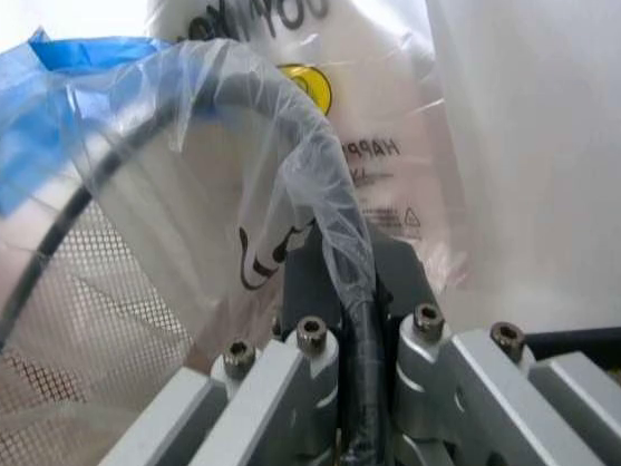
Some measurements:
<question>Tell me the distance between the camera and the surface at <205, 126>. [cm]</question>
<answer>15.5 cm.</answer>
<question>Tell me the distance between the camera and the surface at <477, 41>. [cm]</question>
<answer>32.7 cm.</answer>
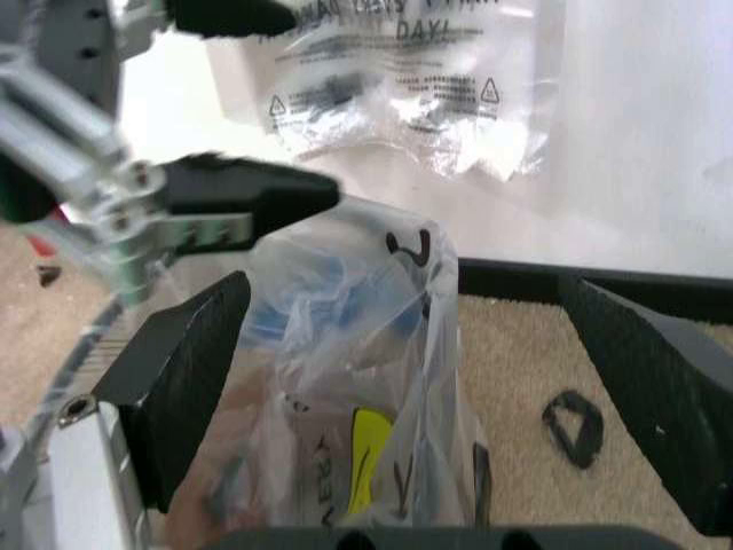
<question>Tell me the distance between the camera and the surface at <37, 356>. [cm]</question>
<answer>65.9 cm.</answer>
<question>Tell me the distance between the camera and the surface at <688, 116>. [cm]</question>
<answer>34.2 cm.</answer>
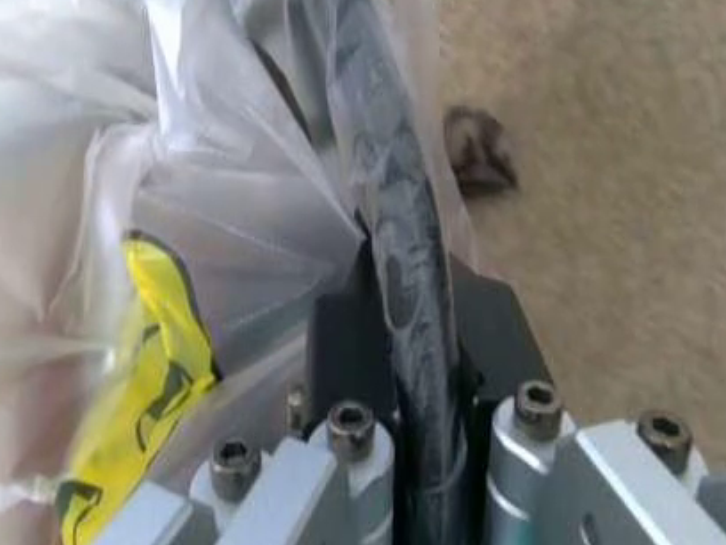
<question>Tell me the distance between the camera and the surface at <404, 246>. [cm]</question>
<answer>9.8 cm.</answer>
<question>Tell me the distance between the camera and the surface at <712, 392>. [cm]</question>
<answer>32.5 cm.</answer>
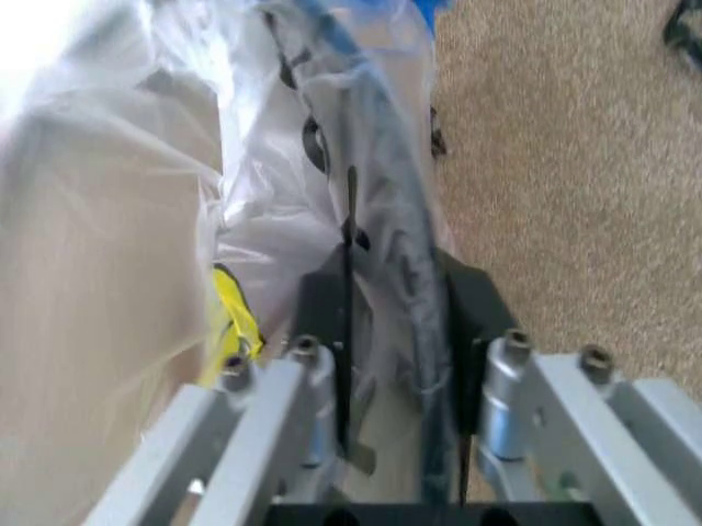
<question>Tell me the distance between the camera and the surface at <648, 327>. [cm]</question>
<answer>27.1 cm.</answer>
<question>Tell me the distance between the camera and the surface at <661, 258>. [cm]</question>
<answer>27.3 cm.</answer>
